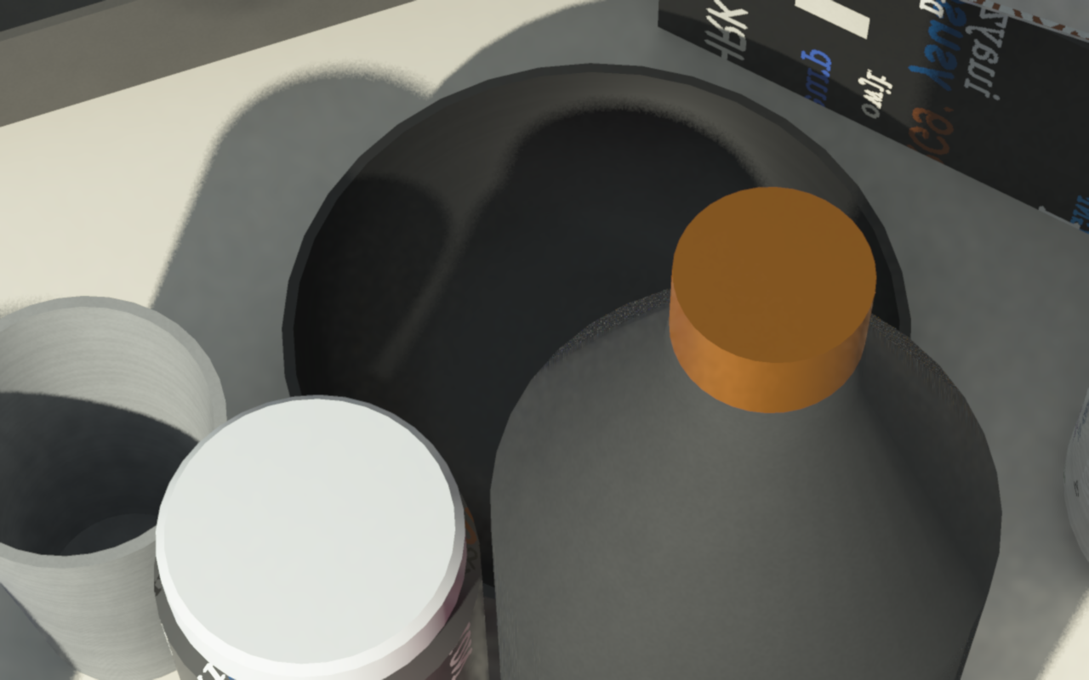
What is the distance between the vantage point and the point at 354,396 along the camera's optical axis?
2.395 feet

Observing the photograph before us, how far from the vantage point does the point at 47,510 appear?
70.8cm

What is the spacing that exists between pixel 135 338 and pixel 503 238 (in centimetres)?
13.8

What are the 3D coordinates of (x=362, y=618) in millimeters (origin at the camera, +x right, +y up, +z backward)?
(-38, -57, -570)

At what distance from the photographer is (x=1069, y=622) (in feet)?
2.349

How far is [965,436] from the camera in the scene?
1.536 ft

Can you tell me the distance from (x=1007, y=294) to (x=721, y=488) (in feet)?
1.151

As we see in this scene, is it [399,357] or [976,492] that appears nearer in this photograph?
[976,492]

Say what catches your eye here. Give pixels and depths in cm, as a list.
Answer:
- cup (95, 471): 71.0 cm

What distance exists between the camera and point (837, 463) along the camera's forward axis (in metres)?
0.428

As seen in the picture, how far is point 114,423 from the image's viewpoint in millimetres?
694

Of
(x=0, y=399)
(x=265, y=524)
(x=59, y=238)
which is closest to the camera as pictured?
(x=265, y=524)

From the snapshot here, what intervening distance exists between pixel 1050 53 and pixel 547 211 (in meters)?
0.145

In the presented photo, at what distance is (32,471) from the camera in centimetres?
69.4

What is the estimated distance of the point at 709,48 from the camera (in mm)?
800

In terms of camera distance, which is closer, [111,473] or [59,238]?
[111,473]

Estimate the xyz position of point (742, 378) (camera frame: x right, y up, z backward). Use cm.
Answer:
(2.9, -0.6, -40.7)

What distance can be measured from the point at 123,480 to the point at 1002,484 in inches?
9.10
